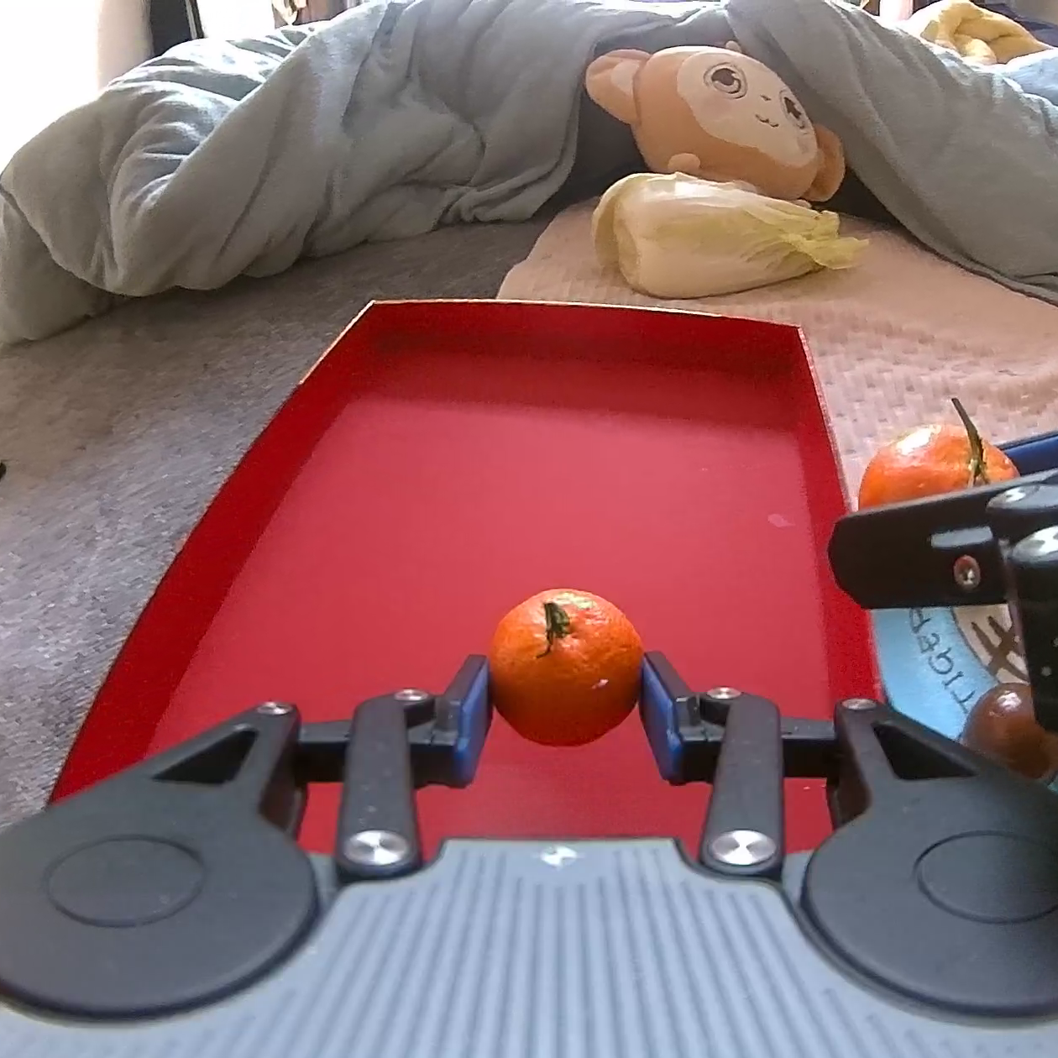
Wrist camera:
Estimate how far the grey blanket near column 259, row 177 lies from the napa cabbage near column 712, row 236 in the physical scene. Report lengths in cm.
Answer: I get 34.3 cm.
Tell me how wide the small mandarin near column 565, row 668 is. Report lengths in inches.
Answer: Something like 1.4 in.
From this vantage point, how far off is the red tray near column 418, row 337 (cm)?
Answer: Looks like 33.8 cm.
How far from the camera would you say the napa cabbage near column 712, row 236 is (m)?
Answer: It's about 0.360 m away.
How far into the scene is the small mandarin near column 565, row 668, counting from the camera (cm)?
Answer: Approximately 13.6 cm.
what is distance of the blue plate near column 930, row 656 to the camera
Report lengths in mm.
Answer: Its depth is about 199 mm.
